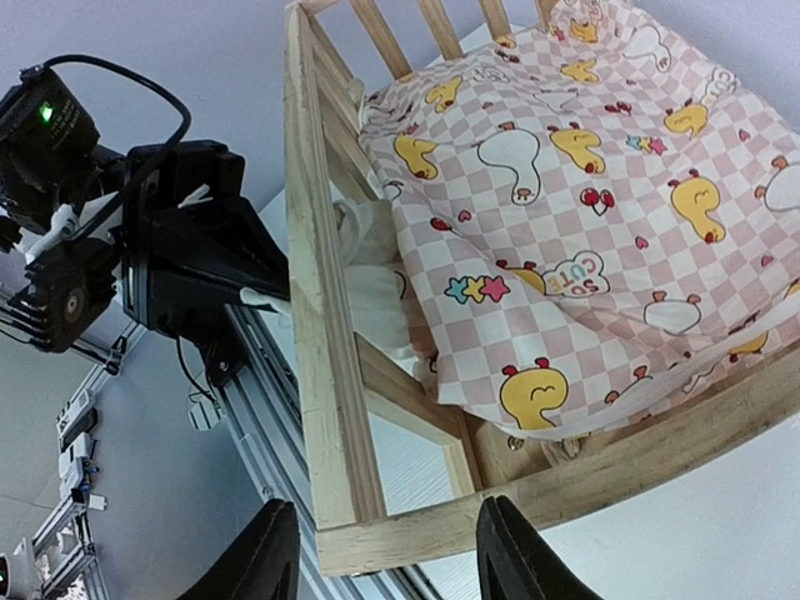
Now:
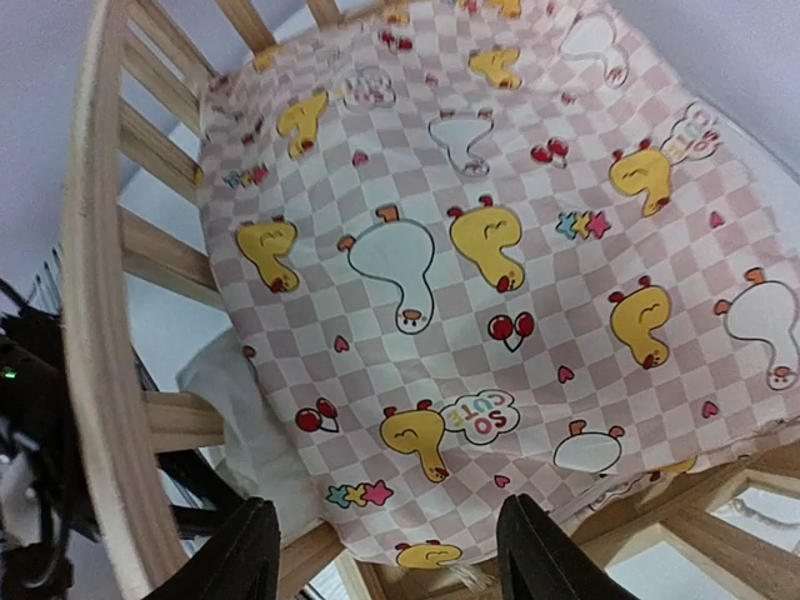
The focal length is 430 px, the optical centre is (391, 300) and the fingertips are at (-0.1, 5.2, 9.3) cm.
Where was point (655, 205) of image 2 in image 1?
[698, 132]
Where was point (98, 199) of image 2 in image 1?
[310, 104]
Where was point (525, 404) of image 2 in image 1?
[613, 271]
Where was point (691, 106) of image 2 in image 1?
[716, 70]
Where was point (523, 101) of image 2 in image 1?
[599, 85]
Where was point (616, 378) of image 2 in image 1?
[683, 247]
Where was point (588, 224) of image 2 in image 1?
[649, 144]
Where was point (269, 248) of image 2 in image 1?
[419, 148]
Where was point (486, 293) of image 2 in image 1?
[578, 173]
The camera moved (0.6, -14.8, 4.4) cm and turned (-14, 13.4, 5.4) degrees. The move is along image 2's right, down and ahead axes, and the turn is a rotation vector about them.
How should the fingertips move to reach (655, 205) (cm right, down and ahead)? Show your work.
In image 1: (698, 132)
Lens distortion: too large to triangulate
Depth ≈ 20.1 cm
Right of the camera ≈ 14.5 cm
Down from the camera ≈ -5.2 cm
Offset = (right, down, depth) − fingertips = (14.5, -5.2, 20.1) − (-0.1, 5.2, 9.3) = (14.6, -10.4, 10.8) cm
Between the fingers? no
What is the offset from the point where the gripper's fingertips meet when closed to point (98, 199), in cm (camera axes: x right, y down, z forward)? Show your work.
In image 1: (310, 104)
Lens distortion: too large to triangulate
Depth ≈ 15.7 cm
Right of the camera ≈ -13.0 cm
Down from the camera ≈ -4.5 cm
Offset = (right, down, depth) − fingertips = (-13.0, -4.5, 15.7) − (-0.1, 5.2, 9.3) = (-12.9, -9.7, 6.4) cm
Between the fingers? no
